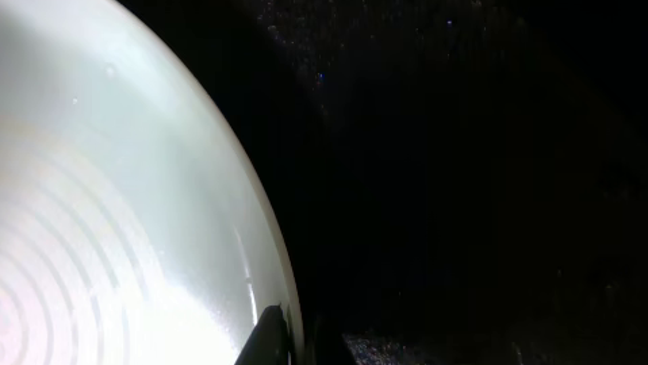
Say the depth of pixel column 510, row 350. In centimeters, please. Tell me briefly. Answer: The camera depth at pixel column 510, row 350 is 10.0cm.
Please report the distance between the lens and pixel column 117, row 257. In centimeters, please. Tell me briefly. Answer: The camera depth at pixel column 117, row 257 is 10.5cm.
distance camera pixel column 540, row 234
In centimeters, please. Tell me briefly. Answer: Measured from the camera, pixel column 540, row 234 is 9.8cm away.
